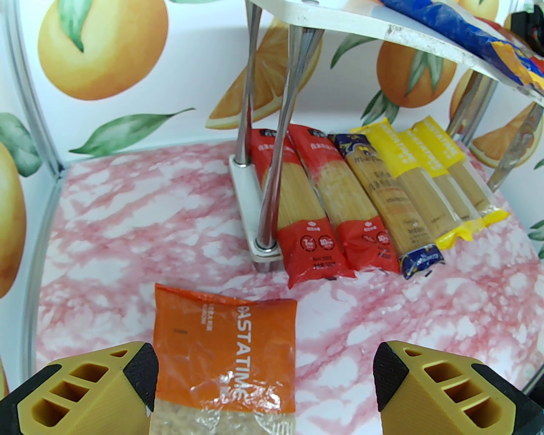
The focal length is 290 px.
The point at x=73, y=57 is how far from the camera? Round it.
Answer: 38 centimeters or so.
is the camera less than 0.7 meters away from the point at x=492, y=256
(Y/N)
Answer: Y.
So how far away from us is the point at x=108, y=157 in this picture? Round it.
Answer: Looks like 54 centimeters.
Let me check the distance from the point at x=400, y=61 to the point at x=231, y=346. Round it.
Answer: Somewhere around 66 centimeters.
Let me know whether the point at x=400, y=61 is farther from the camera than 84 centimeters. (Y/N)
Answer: N.
